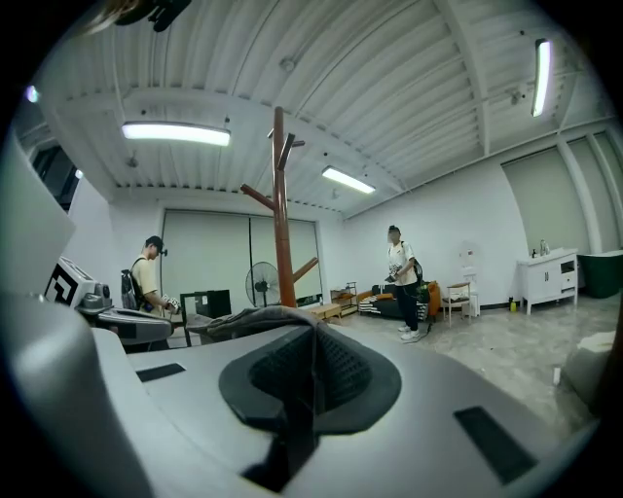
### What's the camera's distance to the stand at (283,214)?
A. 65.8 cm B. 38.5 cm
B.

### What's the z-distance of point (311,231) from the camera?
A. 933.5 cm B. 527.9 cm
B.

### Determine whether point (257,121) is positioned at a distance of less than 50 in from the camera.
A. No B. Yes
A.

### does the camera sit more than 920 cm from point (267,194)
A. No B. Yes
A.

